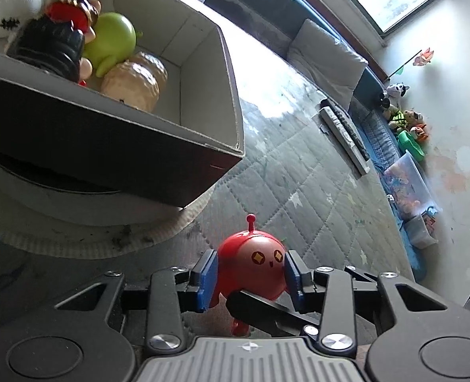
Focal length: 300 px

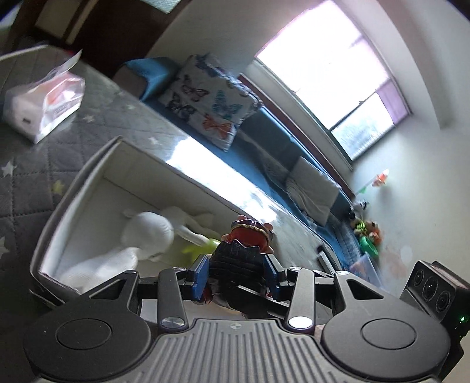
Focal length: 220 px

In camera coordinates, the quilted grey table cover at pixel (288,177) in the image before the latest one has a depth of 350 mm.
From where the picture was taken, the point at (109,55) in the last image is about 1440 mm away.
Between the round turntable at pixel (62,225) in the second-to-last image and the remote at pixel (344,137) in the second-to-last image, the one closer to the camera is the round turntable.
